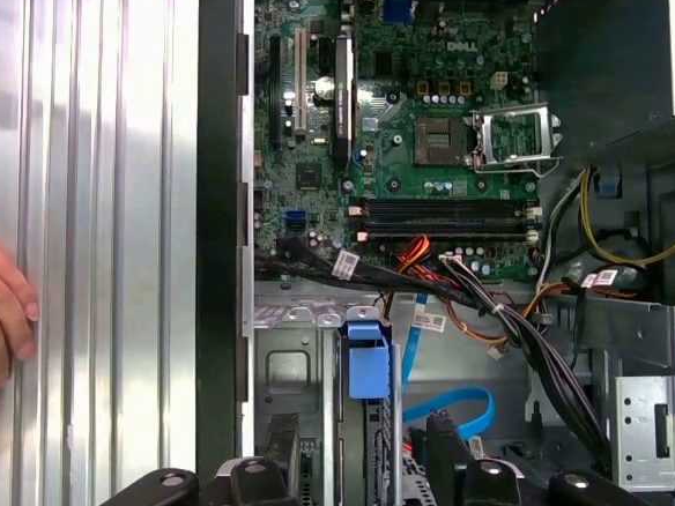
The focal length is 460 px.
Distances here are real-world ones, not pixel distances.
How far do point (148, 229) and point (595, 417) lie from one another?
0.358 metres

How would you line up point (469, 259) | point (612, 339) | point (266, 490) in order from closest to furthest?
1. point (266, 490)
2. point (612, 339)
3. point (469, 259)

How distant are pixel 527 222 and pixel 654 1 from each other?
16.8 cm

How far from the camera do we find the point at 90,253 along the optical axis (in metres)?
0.386

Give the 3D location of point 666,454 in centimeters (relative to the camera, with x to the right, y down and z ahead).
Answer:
(17.5, 10.8, 24.3)

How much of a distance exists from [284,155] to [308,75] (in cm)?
6.9

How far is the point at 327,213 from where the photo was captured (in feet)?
1.251

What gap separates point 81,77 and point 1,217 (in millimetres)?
137

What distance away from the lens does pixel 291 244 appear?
332 mm

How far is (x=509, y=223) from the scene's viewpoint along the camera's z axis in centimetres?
38.2

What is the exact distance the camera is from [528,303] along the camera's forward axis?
1.261ft

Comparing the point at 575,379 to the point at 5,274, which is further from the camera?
the point at 5,274

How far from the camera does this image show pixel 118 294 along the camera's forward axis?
38.5cm

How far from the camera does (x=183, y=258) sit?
388 mm

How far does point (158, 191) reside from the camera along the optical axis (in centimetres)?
39.0

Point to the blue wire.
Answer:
[467,394]

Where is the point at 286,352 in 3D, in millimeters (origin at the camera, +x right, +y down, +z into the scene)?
(-43, 84, 387)

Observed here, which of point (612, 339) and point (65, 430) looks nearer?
point (612, 339)
